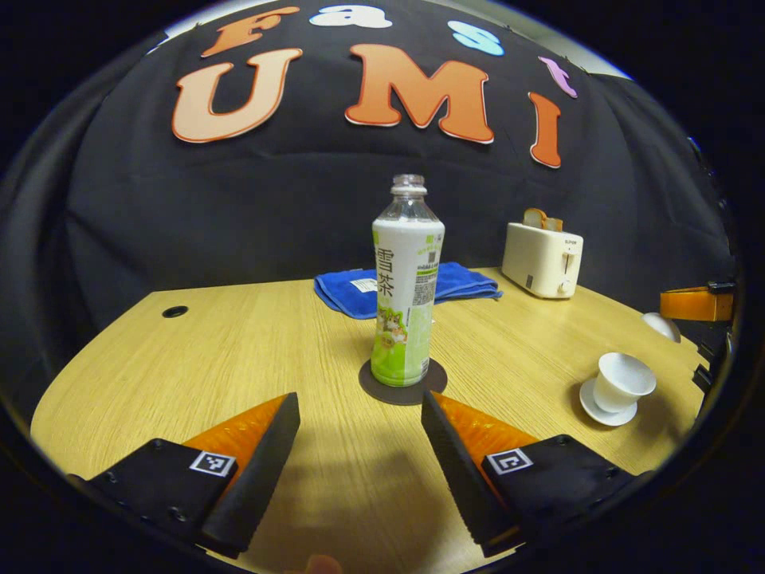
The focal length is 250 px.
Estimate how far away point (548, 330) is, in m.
0.358
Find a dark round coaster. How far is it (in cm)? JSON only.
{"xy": [398, 395], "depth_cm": 24.1}
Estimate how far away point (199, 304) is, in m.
0.457
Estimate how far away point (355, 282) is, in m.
0.525
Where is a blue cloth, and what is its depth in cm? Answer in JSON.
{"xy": [461, 284], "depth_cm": 50.8}
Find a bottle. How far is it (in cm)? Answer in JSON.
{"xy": [408, 229], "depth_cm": 18.3}
